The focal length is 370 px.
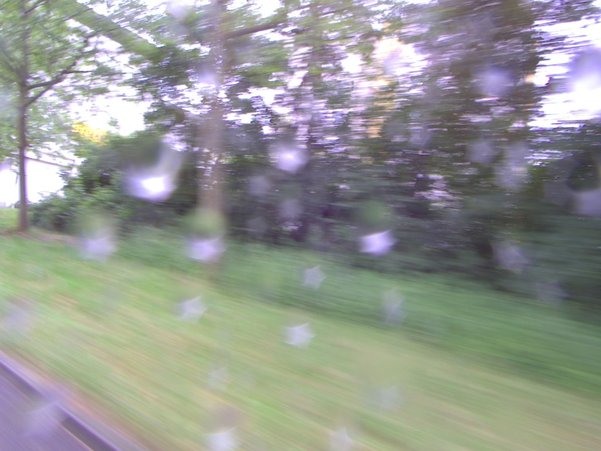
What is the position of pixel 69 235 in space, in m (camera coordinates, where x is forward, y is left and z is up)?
(16.46, 9.90, -0.43)

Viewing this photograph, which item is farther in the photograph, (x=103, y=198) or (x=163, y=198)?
(x=103, y=198)

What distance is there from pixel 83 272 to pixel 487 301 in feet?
24.7

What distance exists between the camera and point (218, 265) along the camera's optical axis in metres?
7.43

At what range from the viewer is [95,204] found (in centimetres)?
1748

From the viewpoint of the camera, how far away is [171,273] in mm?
7981

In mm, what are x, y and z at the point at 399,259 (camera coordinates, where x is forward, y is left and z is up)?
(9081, -2472, -828)

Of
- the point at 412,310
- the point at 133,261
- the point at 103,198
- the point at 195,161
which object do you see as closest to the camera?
the point at 412,310

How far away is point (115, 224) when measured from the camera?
16.8m

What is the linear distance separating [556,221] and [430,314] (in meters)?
3.85

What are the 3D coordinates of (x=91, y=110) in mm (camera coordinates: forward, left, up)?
(16301, 8830, 4685)

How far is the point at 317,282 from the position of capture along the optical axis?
653 cm

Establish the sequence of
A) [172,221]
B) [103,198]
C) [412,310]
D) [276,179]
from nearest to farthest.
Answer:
[412,310], [276,179], [172,221], [103,198]

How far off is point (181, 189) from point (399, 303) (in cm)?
1315

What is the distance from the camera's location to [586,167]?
26.6 ft

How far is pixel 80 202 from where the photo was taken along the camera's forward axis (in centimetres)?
1794

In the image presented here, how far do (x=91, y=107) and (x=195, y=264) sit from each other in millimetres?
11961

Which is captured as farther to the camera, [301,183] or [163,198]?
[163,198]

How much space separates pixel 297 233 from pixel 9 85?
12.2 m

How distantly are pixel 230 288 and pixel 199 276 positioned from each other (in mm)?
696

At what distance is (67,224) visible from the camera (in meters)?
17.0

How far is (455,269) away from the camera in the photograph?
9752 mm

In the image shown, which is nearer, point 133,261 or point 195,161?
point 133,261
